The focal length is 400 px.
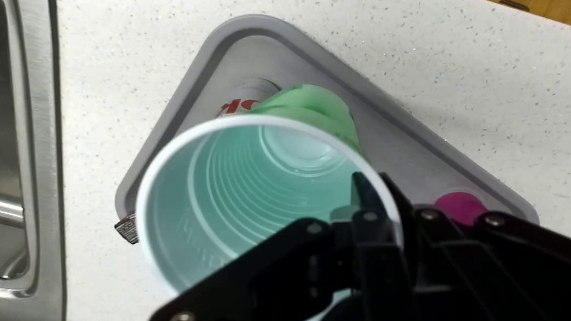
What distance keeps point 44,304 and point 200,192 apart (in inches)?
20.70

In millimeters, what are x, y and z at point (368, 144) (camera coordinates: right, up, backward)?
(85, 16, -410)

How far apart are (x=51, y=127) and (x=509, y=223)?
438 mm

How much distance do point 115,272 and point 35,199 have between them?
0.442 ft

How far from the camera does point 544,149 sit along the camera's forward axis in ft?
1.291

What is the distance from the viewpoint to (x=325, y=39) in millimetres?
362

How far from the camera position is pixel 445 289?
3.73 inches

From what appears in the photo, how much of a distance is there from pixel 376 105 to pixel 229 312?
31.9 cm

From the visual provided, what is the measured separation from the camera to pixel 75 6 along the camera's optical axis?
36.9 cm

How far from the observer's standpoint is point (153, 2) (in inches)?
14.21

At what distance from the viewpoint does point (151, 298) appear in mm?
554

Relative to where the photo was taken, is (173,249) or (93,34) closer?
(173,249)

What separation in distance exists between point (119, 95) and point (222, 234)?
0.277m

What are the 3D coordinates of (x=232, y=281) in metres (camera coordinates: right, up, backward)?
(-0.013, -0.030, -0.099)

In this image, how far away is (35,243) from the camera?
510 millimetres

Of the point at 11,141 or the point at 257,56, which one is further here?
the point at 11,141

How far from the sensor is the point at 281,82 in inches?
15.25

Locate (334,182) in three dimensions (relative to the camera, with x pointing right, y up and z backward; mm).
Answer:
(28, -13, -229)

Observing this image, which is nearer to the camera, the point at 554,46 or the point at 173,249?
the point at 173,249

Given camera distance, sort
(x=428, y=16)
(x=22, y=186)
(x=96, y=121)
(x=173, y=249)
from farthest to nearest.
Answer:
(x=22, y=186), (x=96, y=121), (x=428, y=16), (x=173, y=249)

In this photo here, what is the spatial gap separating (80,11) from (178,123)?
131 mm

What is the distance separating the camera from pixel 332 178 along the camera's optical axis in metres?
0.232

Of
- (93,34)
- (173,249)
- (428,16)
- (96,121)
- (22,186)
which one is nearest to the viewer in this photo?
(173,249)
